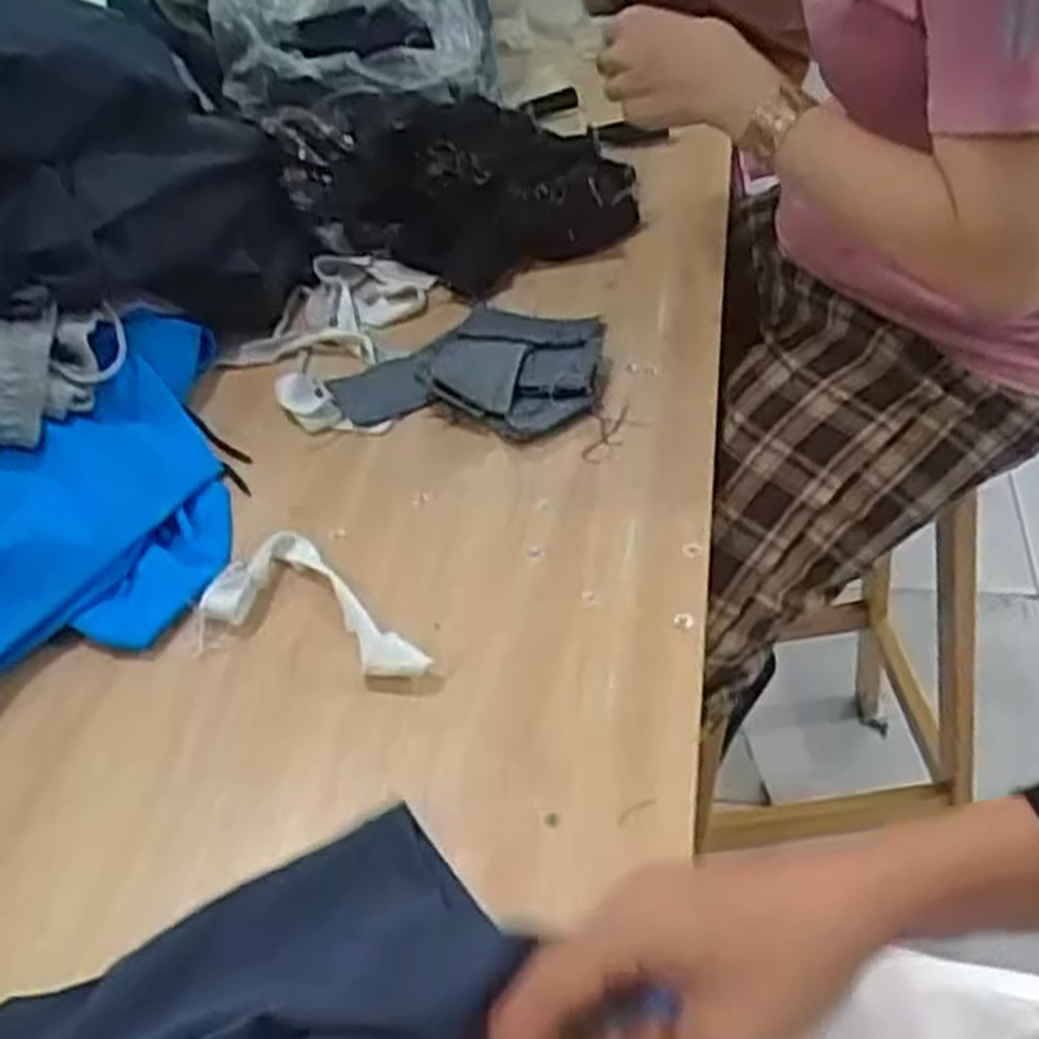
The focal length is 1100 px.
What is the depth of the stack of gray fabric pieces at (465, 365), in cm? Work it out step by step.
Opposite edges: (326, 381), (596, 404)
Physical size ≈ 21.2 cm
Apparent size = √((596 − 326)² + (404 − 381)²) = 271 px
Distance = focal length × physical size ÷ apparent size = 1100 × 21.2 ÷ 271 = 86.1 cm
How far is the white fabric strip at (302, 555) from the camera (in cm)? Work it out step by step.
Opposite edges: (197, 604), (432, 662)
Physical size ≈ 14.8 cm
Apparent size = √((432 − 197)² + (662 − 604)²) = 242 px
Distance = focal length × physical size ÷ apparent size = 1100 × 14.8 ÷ 242 = 67.3 cm
